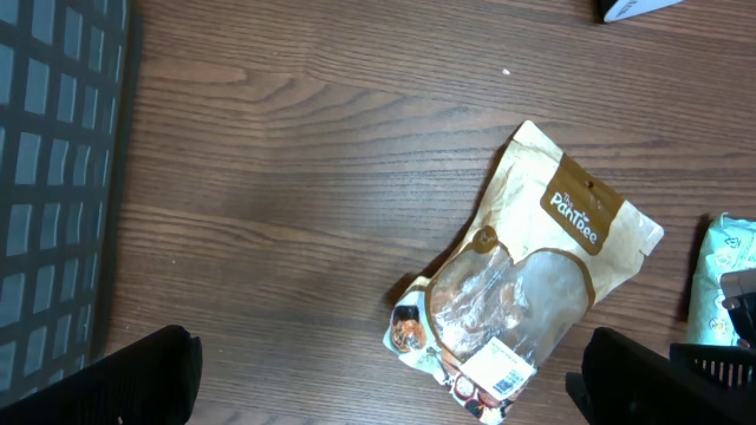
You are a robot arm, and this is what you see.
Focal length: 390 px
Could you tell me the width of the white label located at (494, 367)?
Roughly 1.8 inches.
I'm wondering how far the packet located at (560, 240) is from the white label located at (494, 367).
Roughly 4.5 inches.
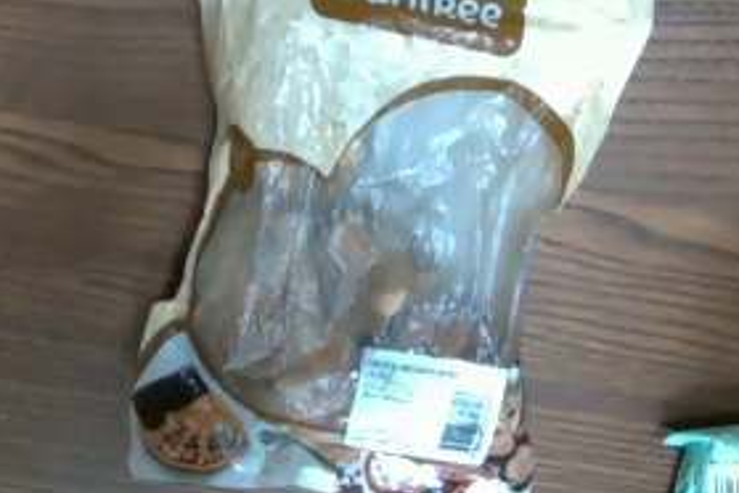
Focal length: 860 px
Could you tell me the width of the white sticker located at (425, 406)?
Roughly 1.9 inches.
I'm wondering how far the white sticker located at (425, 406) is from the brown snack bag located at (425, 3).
Roughly 5.2 inches.
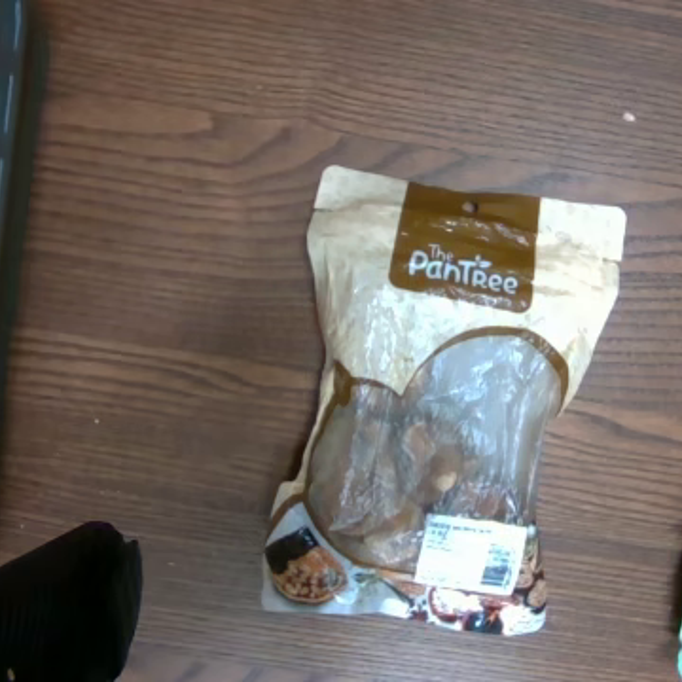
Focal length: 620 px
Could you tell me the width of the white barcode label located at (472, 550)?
Roughly 1.9 inches.
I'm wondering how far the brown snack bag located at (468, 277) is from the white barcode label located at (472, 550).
Roughly 5.2 inches.
